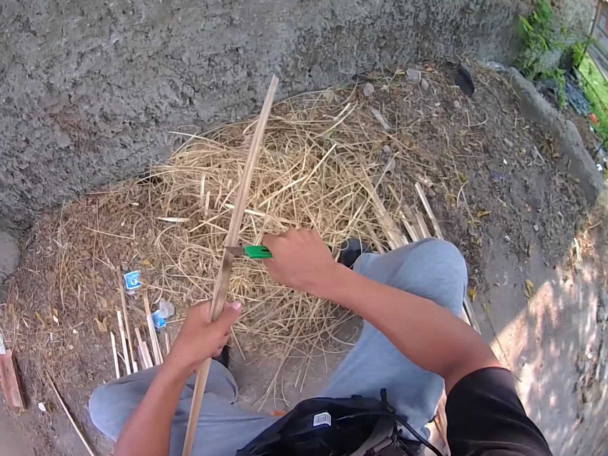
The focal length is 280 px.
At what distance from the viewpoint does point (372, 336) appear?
16.24 inches

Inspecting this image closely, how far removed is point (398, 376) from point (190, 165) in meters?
0.793

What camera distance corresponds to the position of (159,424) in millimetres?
278

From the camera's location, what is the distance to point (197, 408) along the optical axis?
1.089 ft

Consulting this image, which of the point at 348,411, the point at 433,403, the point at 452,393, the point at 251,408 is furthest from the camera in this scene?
the point at 251,408

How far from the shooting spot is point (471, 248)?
0.875m

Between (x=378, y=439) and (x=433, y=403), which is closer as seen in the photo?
(x=378, y=439)

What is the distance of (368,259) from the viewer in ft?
2.580

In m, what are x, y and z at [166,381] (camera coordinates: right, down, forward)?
(-0.164, 0.198, 0.285)

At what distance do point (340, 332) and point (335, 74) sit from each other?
0.951m

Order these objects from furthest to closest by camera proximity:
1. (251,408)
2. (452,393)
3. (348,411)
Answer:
(251,408)
(348,411)
(452,393)

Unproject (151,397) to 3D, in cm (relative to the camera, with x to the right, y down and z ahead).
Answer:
(-18.6, 22.6, 27.7)

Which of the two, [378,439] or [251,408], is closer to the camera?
[378,439]

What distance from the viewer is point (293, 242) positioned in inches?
15.47

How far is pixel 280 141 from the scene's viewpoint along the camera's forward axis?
3.225 feet

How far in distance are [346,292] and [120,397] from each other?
36.5 centimetres

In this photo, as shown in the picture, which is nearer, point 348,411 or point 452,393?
point 452,393

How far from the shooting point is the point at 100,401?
0.278 m

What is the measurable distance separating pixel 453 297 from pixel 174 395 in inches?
16.26

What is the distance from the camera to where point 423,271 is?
1.251ft

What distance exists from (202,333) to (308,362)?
520 millimetres

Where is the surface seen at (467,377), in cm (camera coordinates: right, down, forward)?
(20.4, 17.5, 25.9)

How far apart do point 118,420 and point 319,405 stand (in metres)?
0.303
